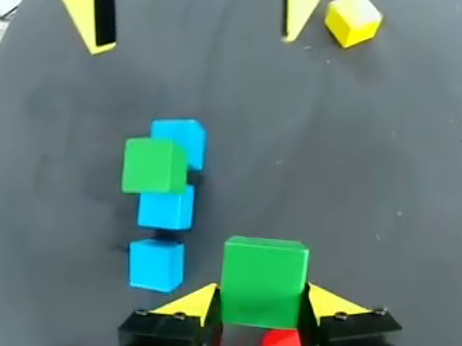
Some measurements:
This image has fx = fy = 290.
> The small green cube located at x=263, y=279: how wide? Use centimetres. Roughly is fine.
Maybe 3 cm.
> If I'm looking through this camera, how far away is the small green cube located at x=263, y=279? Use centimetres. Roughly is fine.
Maybe 10 cm.
